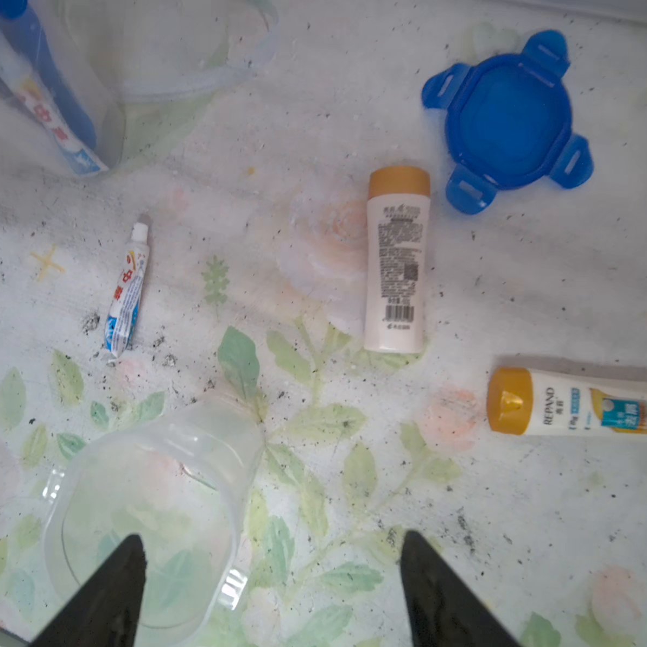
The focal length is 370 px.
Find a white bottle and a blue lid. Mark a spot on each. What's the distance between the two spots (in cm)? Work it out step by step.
White bottle: at (398, 191), depth ≈ 25.2 cm
Blue lid: at (514, 141), depth ≈ 26.2 cm
Offset across the image ≈ 9.5 cm
Depth offset = 26.2 − 25.2 = 1.0 cm
Straight-line distance = √(offset across the image² + depth offset²) = √(9.5² + 1.0²) = 9.6 cm
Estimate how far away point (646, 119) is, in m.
0.26
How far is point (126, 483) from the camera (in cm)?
29.0
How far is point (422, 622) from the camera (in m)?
0.08
